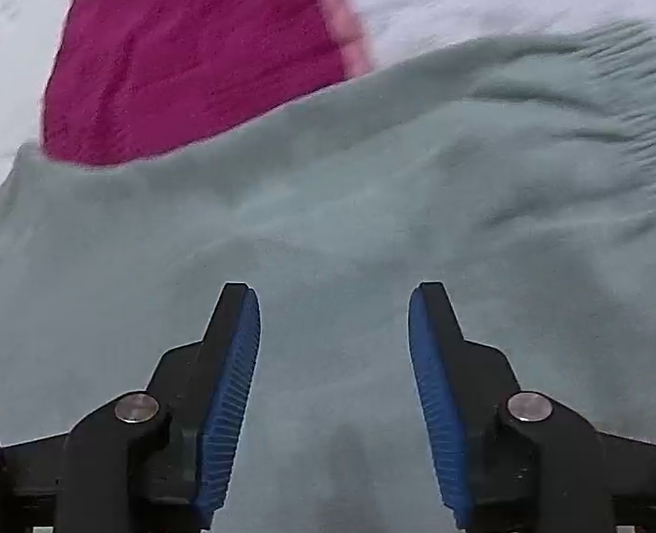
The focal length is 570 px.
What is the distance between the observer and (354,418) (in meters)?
0.18

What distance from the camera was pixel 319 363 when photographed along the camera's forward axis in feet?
0.62

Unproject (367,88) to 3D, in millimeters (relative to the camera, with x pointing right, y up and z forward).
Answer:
(15, 67, 207)

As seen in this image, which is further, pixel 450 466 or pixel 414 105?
pixel 414 105

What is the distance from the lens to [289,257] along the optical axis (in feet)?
0.67

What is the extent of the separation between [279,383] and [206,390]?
10.8 cm

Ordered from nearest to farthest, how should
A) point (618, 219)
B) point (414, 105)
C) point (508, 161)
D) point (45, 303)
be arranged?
point (618, 219), point (508, 161), point (414, 105), point (45, 303)

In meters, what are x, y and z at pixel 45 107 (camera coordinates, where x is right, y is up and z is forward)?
(-0.163, 0.085, 0.288)

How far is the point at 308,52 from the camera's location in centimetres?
23.6

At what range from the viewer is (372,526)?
0.17 metres

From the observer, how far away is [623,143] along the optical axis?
0.15m

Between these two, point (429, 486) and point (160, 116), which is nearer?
point (429, 486)

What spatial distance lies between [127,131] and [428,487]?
0.675 feet

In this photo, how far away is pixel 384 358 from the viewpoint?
0.18m

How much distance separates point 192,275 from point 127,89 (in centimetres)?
11.8

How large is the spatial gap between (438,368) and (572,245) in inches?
3.58

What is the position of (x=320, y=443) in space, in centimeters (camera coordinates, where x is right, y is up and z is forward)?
(-0.2, -5.9, 18.2)

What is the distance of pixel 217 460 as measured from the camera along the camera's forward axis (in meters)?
0.08

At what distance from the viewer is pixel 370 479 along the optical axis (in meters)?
0.17

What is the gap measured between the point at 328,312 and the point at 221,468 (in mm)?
114

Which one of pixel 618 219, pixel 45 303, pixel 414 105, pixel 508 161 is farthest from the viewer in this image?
pixel 45 303

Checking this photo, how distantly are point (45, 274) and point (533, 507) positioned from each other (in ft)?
0.78

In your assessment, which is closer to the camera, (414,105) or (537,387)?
(537,387)
